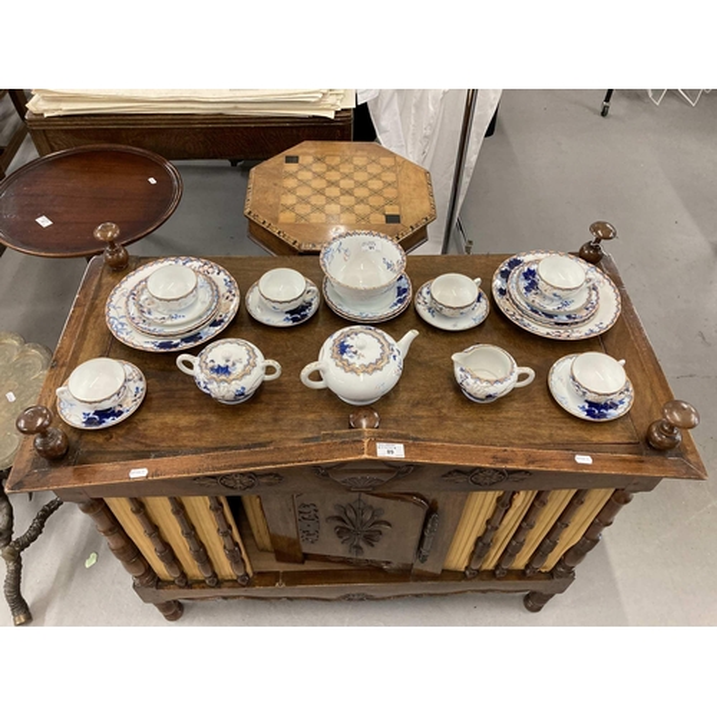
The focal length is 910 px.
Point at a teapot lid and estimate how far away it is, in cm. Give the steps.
Position in the image: (360, 350)
Endpoints: (327, 347), (393, 350)
Size in pixels = √((393 − 327)² + (350 − 347)²) = 66 px
Real size ≈ 10.0 cm
Distance = focal length × real size ÷ size in pixels = 910 × 10.0 ÷ 66 = 137.9 cm
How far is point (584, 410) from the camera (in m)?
1.40
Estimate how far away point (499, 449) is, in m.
1.34
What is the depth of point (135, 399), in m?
1.40
